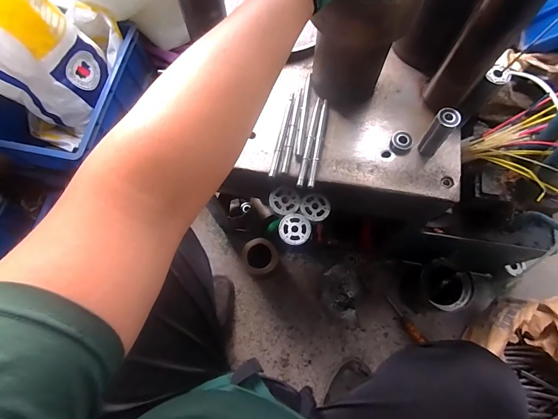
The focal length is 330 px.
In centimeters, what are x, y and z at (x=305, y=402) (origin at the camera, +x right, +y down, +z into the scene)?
(3.8, 28.1, 47.4)

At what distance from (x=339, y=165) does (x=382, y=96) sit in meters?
0.15

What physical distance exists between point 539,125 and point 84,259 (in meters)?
0.69

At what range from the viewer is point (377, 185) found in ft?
1.70

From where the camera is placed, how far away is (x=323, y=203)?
55.9 centimetres

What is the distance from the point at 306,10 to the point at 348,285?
0.71m

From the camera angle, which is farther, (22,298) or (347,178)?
(347,178)

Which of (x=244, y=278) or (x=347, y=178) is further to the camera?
(x=244, y=278)

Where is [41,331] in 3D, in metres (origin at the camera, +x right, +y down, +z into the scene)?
(-0.132, 0.068, 0.182)

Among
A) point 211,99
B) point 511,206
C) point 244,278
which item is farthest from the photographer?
point 244,278

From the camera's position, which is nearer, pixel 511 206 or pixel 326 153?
pixel 326 153

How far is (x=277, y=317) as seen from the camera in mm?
868

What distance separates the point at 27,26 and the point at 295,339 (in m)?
0.89

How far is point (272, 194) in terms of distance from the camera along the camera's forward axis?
1.835 ft

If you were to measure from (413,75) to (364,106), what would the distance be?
0.11 meters

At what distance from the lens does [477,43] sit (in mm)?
444

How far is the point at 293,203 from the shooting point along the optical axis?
1.814 feet

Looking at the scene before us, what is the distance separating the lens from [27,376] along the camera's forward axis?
0.567 feet

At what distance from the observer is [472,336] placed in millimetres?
776

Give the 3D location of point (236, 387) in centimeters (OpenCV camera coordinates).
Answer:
(-5.7, 23.7, 43.4)

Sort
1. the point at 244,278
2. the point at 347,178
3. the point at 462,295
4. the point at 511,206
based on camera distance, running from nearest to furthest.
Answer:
the point at 347,178 < the point at 511,206 < the point at 462,295 < the point at 244,278

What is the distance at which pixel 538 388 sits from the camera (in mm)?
765

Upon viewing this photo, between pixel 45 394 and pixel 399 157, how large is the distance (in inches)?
20.32
